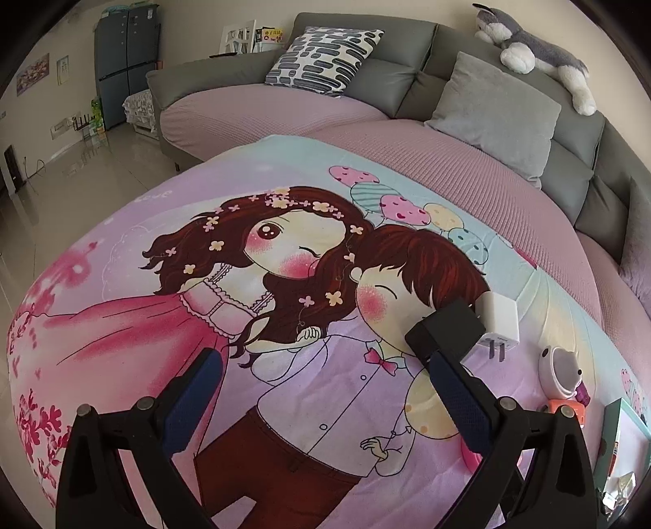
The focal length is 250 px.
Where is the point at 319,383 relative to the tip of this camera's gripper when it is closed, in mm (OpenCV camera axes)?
(-3, 31, 21)

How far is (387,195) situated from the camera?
0.932 ft

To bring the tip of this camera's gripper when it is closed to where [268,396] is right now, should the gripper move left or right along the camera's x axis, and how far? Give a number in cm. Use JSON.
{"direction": "left", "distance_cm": 3.4}

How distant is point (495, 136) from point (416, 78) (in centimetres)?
44.2

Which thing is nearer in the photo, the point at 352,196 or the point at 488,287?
the point at 488,287

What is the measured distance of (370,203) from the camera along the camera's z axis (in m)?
0.265

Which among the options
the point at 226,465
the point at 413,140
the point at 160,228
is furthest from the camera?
the point at 413,140

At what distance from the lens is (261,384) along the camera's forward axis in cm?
14.3

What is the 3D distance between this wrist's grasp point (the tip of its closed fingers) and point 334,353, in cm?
3.9

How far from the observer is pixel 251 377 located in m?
0.145

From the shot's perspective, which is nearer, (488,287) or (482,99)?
(488,287)

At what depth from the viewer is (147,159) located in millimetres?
1384

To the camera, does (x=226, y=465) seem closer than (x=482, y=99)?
Yes

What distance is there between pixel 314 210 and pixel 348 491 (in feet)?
0.775

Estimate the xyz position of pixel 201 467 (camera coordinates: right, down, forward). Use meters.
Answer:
(-0.071, 0.109, 0.102)

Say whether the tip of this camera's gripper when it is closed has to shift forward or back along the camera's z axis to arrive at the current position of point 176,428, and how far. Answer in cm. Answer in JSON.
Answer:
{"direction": "back", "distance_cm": 6.9}

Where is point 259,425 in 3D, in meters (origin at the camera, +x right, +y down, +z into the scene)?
(-0.038, 0.086, 0.127)

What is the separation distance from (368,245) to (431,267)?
63 mm

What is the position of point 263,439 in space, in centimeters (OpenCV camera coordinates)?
(-3.6, 9.3, 12.2)

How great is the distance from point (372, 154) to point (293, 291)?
1.101 feet

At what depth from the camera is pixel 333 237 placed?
22.2cm

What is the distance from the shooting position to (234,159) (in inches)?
11.98

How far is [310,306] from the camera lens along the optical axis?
7.21 inches

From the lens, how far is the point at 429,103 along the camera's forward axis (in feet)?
2.220

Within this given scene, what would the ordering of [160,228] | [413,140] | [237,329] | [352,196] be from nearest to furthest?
[237,329]
[160,228]
[352,196]
[413,140]

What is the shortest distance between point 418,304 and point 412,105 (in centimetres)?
88.8

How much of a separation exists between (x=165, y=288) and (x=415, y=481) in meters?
0.229
